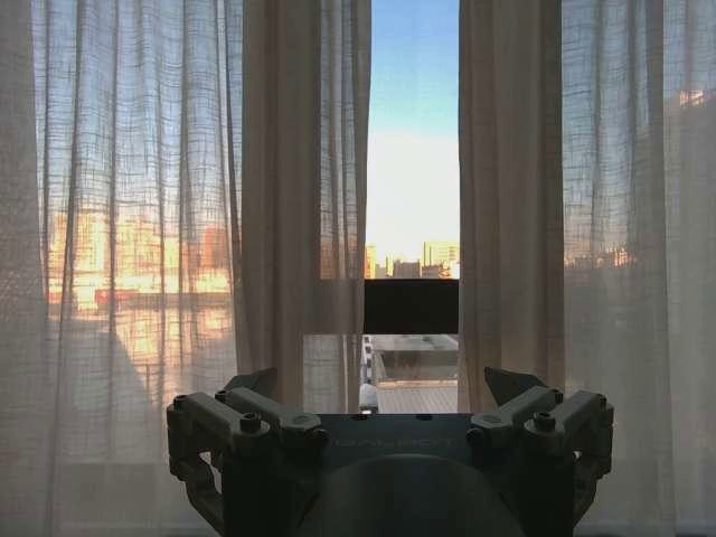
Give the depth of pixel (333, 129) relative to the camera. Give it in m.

2.76

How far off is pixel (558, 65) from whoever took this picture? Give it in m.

2.63

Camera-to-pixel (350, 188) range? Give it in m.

2.76

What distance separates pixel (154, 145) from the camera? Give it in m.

2.91

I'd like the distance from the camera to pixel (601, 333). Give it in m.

2.55

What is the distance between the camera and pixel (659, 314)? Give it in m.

2.54

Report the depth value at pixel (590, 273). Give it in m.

2.57

